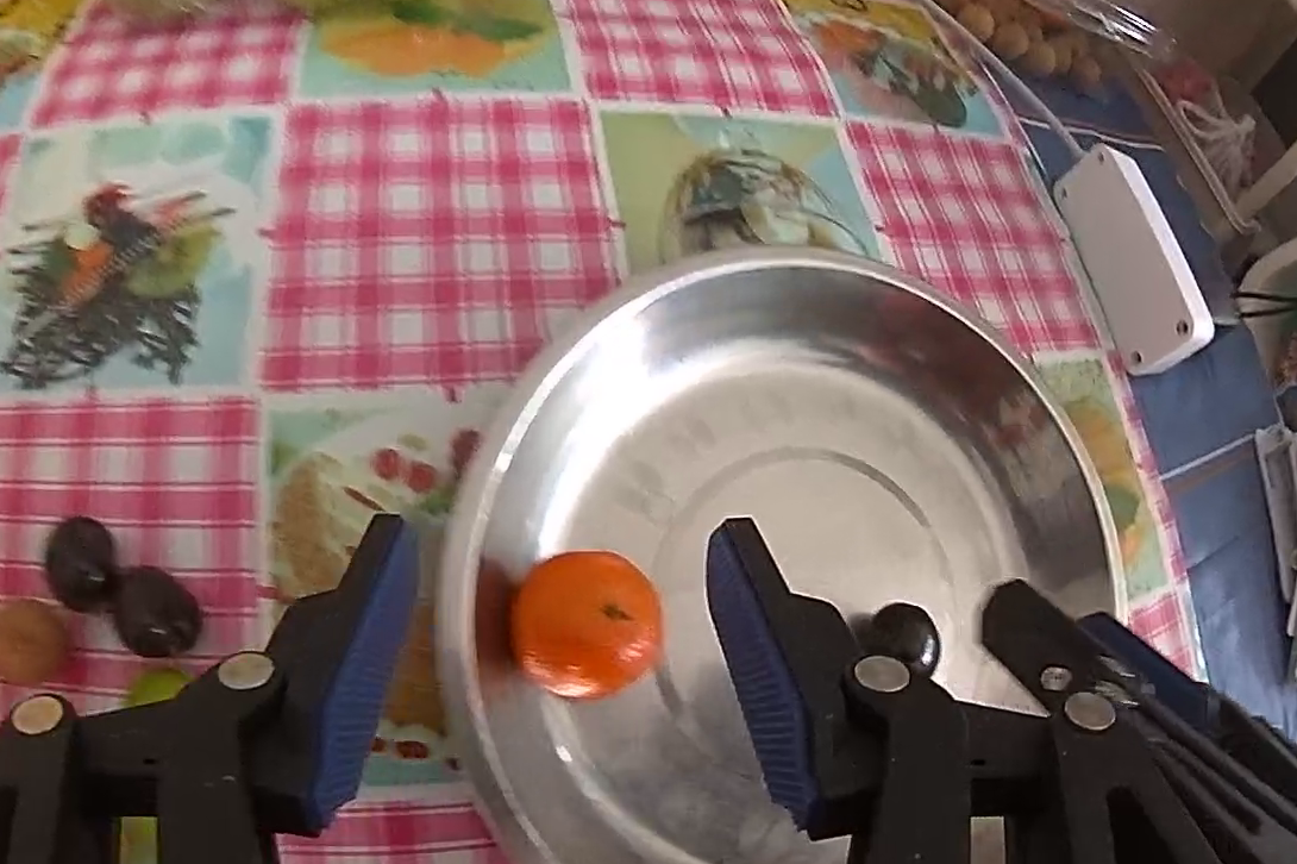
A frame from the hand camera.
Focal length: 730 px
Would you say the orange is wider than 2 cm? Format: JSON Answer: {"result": true}
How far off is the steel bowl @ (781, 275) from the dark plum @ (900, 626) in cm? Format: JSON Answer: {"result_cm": 12.0}
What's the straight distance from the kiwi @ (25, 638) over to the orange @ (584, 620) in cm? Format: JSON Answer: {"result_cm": 15.8}
